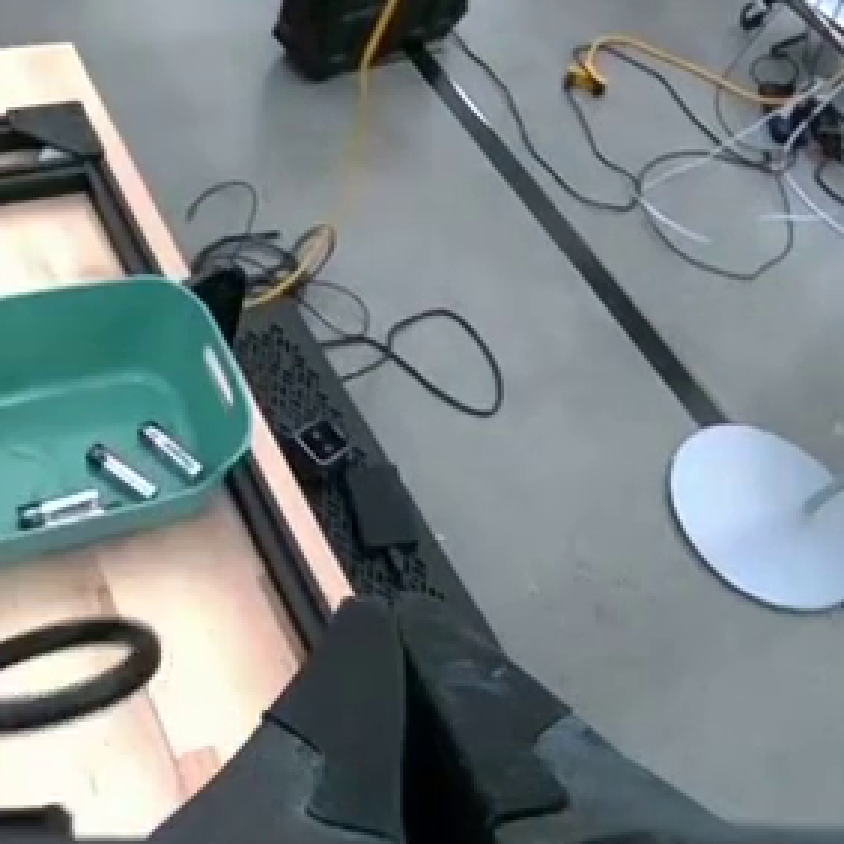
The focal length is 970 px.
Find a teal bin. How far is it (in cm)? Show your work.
Location: (13, 380)
Opposite edges: (34, 294), (84, 542)
Span in the image = √((84 - 34)² + (542 - 294)²) = 253 px
Real span ≈ 15.3 cm
Distance = focal length · real span / span in the image = 970 · 15.3 / 253 = 58.7 cm
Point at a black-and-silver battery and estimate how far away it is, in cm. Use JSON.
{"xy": [159, 442], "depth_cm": 62.3}
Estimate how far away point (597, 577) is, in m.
1.707
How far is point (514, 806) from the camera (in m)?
0.062
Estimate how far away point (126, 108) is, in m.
2.141
